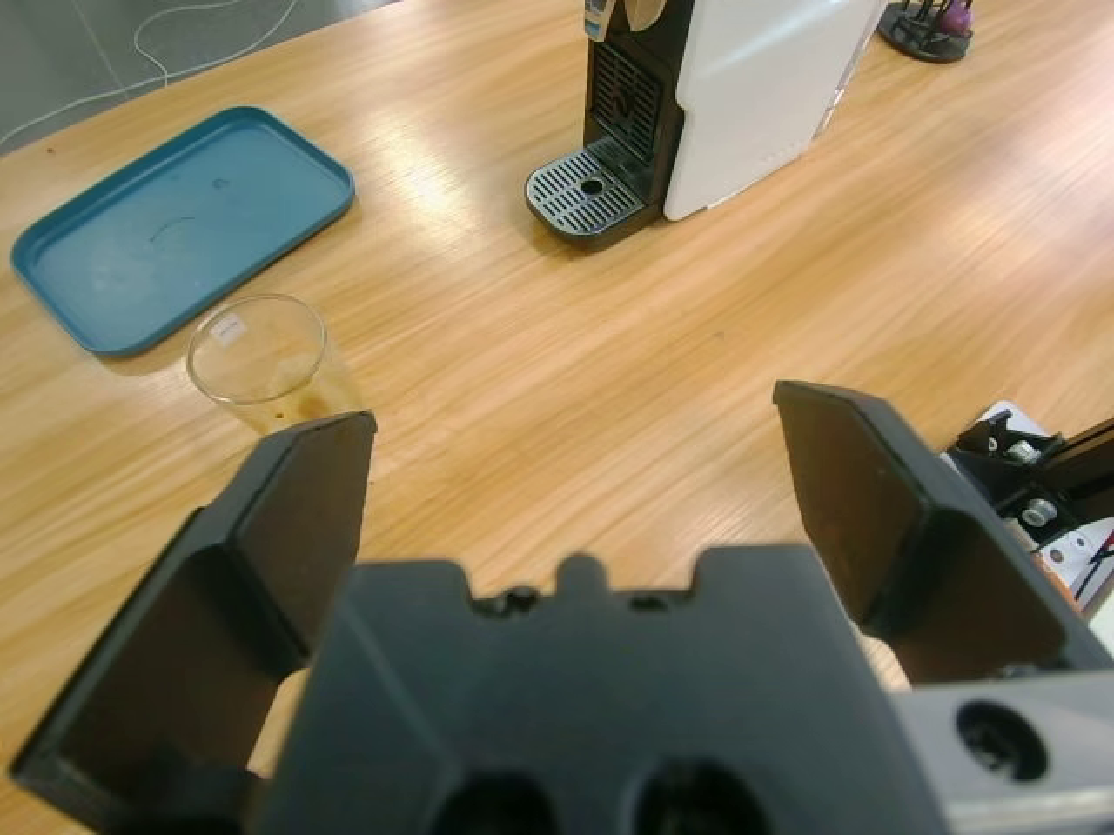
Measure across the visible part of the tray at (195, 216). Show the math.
Real size: about 24.1 cm
Opposite edges: (53, 312), (303, 138)
Size in pixels = sqrt((303 - 53)^2 + (312 - 138)^2) = 305 px
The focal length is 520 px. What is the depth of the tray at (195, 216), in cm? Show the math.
Depth = focal length * real size / size in pixels = 520 * 24.1 / 305 = 41.1 cm
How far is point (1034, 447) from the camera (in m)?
0.329
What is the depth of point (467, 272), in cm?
41.3
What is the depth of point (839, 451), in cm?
9.4
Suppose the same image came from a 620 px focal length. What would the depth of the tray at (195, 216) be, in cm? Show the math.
Depth = focal length * real size / size in pixels = 620 * 24.1 / 305 = 49.0 cm
